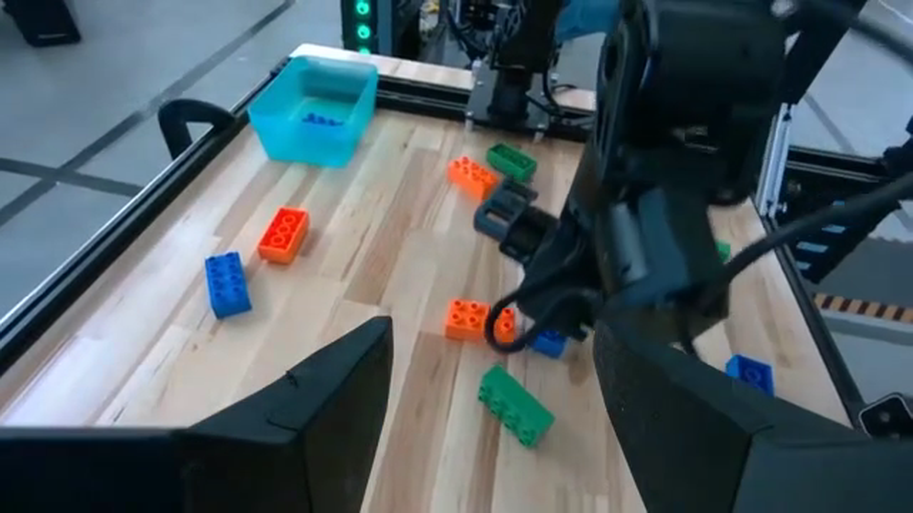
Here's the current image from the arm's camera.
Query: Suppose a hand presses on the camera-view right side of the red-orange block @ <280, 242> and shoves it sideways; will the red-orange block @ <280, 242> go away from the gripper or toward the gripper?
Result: Away from the gripper
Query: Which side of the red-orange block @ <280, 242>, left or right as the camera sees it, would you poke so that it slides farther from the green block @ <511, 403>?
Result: Right
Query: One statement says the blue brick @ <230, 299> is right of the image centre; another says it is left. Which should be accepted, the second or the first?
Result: The second
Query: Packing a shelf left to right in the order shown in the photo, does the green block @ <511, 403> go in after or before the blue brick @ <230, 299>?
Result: After
